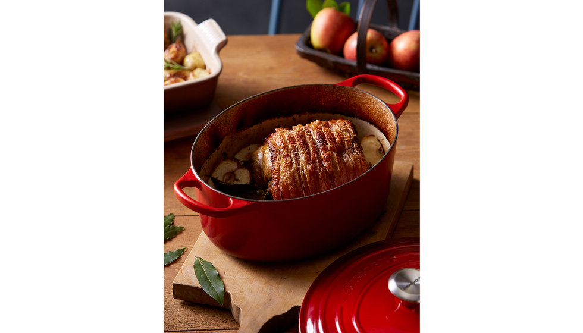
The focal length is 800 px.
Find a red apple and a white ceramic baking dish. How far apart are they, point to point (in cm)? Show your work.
Red apple: at (331, 30), depth ≈ 166.9 cm
White ceramic baking dish: at (209, 53), depth ≈ 155.6 cm
Difference in the image plane ≈ 25.1 cm
Depth difference = 166.9 − 155.6 = 11.3 cm
Total distance = √(difference in the image plane² + depth difference²) = √(25.1² + 11.3²) = 27.5 cm
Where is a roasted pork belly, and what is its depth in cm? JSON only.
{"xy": [309, 158], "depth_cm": 110.4}
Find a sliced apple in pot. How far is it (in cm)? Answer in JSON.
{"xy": [231, 172], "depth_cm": 118.0}
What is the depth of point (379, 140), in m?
1.220
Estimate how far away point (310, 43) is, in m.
1.757
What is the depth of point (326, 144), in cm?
112.5
